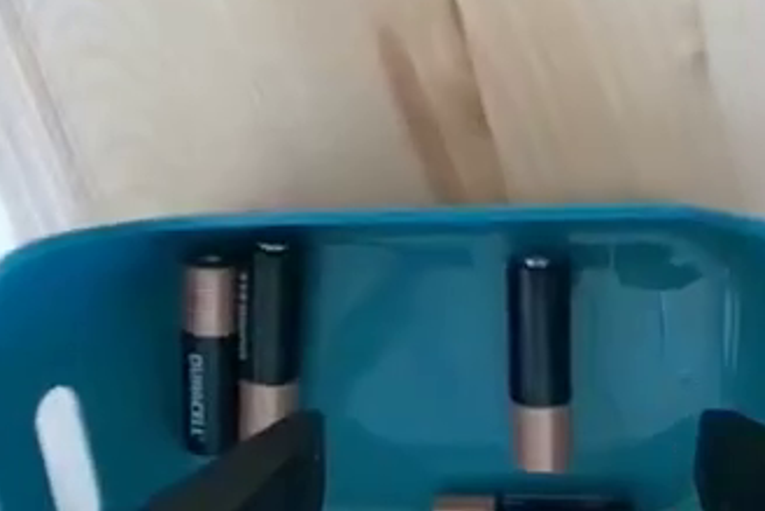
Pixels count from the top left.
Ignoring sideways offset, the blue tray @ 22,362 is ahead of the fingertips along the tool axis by four centimetres.
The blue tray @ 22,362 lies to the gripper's left.
